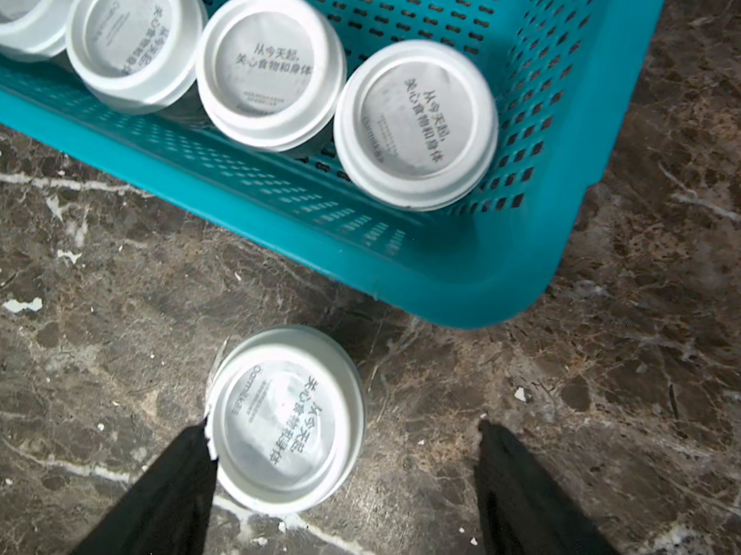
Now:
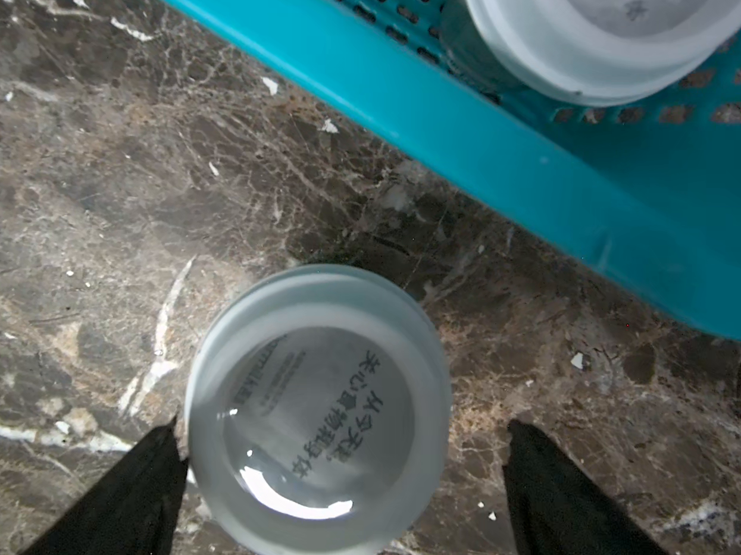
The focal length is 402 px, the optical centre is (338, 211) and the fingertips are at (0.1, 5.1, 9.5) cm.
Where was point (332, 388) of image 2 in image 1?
[289, 401]
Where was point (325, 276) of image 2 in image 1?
[284, 328]
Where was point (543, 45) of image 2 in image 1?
[379, 187]
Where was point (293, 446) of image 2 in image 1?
[269, 442]
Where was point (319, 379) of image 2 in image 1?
[281, 396]
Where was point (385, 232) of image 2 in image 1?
[354, 306]
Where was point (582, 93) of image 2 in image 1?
[411, 206]
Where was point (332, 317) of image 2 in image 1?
[284, 354]
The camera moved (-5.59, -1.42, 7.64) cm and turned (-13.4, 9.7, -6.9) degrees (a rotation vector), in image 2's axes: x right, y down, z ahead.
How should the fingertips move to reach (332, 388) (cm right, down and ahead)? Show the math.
Match in image 1: (289, 401)
Lens distortion: small
With the camera's turn undone = (289, 401) rotated by (13.4, -9.7, 6.9) degrees = (208, 290)
Disparity in x = 208 − 332 = -124 px
Pixels from centre = 208 − 338 = -130 px
Depth = (focal length × move right − pixels from centre × move ahead) ÷ disparity = (402 × (-5.59) − (-130) × 7.64) ÷ (-124) = (-2247.18 − (-993.2)) ÷ (-124) = -1253.98 ÷ (-124) = 10.1 cm
Right of the camera ≈ -0.1 cm
Down from the camera ≈ 4.2 cm
Offset = (right, down, depth) − fingertips = (-0.1, 4.2, 10.1) − (0.1, 5.1, 9.5) = (-0.2, -0.9, 0.6) cm
If I closed now, would that point be between the fingertips? maybe
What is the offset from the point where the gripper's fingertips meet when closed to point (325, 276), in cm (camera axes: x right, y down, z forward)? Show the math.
Match in image 1: (284, 328)
Lens distortion: small
With the camera's turn undone = (284, 328) rotated by (13.4, -9.7, 6.9) degrees = (207, 222)
Disparity in x = 207 − 325 = -118 px
Pixels from centre = 207 − 338 = -131 px
Depth = (focal length × move right − pixels from centre × move ahead) ÷ disparity = (402 × (-5.59) − (-131) × 7.64) ÷ (-118) = (-2247.18 − (-1000.84)) ÷ (-118) = -1246.34 ÷ (-118) = 10.6 cm
Right of the camera = (x − centre x) × depth ÷ focal length = (325 − 338) × 10.6 ÷ 402 = -0.3 cm
Down from the camera = (y − centre y) × depth ÷ focal length = (276 − 211) × 10.6 ÷ 402 = 1.7 cm
Offset = (right, down, depth) − fingertips = (-0.3, 1.7, 10.6) − (0.1, 5.1, 9.5) = (-0.4, -3.4, 1.1) cm
If I closed now, would that point be between the fingertips? no
